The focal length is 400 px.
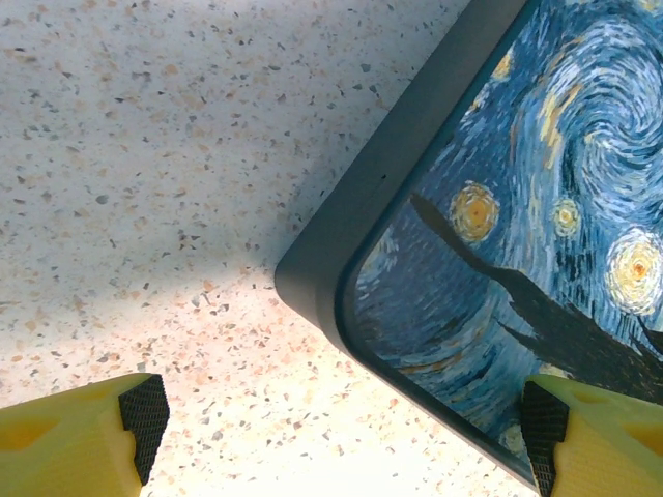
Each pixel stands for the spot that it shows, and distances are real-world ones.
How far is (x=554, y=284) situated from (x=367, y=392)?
8.9 centimetres

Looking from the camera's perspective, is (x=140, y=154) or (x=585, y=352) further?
(x=140, y=154)

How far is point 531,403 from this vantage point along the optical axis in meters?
0.09

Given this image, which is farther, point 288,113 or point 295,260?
point 288,113

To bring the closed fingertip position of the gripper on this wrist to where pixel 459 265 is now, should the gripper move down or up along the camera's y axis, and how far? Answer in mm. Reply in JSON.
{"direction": "up", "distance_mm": 30}

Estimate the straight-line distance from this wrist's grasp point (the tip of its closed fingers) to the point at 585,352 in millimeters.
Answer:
65

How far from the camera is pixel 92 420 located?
6.9 centimetres

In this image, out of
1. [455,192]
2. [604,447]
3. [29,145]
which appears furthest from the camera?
[29,145]

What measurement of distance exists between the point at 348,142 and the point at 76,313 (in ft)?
0.37

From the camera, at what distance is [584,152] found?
10.3 centimetres

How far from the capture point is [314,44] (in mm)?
155

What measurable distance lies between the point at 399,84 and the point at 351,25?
3.0 cm

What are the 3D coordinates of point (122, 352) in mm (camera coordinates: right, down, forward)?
(-69, 35, 132)

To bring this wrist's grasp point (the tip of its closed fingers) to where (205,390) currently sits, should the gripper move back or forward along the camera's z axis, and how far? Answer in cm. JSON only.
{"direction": "forward", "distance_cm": 4.8}

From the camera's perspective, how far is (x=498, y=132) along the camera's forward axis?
0.09 metres

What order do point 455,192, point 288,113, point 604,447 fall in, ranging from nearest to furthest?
point 604,447
point 455,192
point 288,113

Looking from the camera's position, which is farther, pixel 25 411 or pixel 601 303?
pixel 601 303

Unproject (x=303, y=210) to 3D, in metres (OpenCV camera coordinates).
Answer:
(-0.011, -0.014, 0.153)

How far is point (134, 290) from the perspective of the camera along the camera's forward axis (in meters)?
0.13

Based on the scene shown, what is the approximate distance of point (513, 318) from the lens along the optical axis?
0.309 ft

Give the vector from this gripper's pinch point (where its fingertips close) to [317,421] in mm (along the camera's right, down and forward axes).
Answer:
(-7, 32, 61)

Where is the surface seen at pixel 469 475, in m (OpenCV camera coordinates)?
(0.061, 0.100, 0.176)

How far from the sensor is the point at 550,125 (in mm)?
98

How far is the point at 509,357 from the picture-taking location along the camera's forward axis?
9.3 cm

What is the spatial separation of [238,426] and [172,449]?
0.075 ft

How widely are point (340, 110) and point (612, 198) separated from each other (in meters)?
0.10

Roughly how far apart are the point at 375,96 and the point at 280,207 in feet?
0.20
